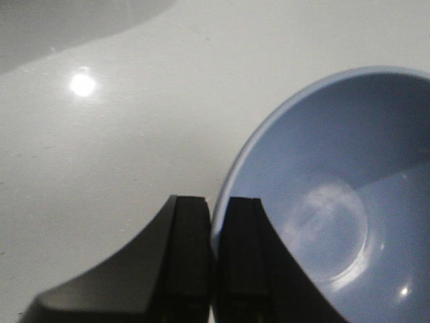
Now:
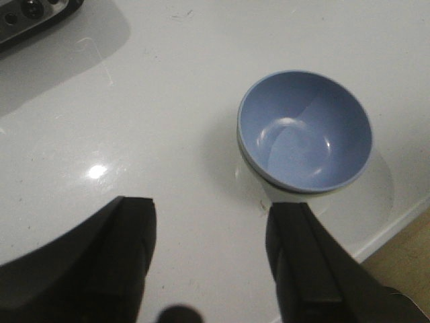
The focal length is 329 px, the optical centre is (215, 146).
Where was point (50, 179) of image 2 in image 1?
[35, 189]
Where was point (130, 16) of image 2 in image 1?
out of view
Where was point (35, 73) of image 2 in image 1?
[27, 26]
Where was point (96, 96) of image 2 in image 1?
[108, 80]
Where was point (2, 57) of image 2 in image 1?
out of view
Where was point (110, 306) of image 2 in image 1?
on the gripper
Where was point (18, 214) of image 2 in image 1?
out of view
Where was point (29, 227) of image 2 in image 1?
[3, 251]
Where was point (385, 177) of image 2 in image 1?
out of view
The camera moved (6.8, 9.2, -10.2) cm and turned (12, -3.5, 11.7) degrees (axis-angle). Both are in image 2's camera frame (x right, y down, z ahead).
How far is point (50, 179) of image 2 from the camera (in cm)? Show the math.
Match in image 1: (35, 189)
Lens distortion: small
Without the rotation = (35, 189) rotated by (-12, 3.5, -11.7) degrees = (70, 295)
Parallax in y = 295 - 179 = 116 px
Pixels from centre = 295 - 146 = 149 px
Depth = (focal length * move down - pixels from centre * move ahead) / parallax = (329 * 9.2 - 149 * (-10.2)) / 116 = (3026.8 - (-1519.8)) / 116 = 4546.6 / 116 = 39.2 cm
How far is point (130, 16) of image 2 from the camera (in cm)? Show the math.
Match in image 1: out of view, so can't triangulate
Estimated depth: about 49.9 cm
